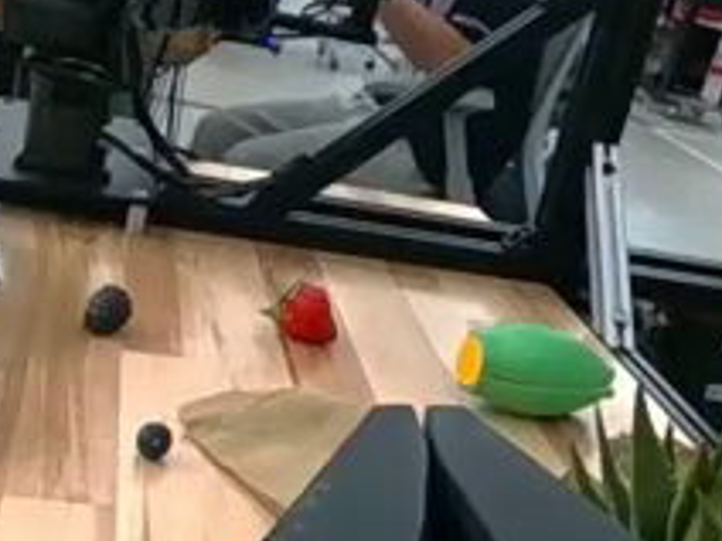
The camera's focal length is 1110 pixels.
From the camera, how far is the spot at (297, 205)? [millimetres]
That's 789 mm.

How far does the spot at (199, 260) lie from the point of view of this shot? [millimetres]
Somewhere near 709 mm.

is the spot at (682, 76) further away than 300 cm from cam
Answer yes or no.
yes

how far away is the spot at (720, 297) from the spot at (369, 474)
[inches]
Approximately 32.9 in.

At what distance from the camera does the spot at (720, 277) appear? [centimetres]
It's 89.7 cm away.

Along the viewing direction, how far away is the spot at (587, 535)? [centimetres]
I'd say 7.7 cm.

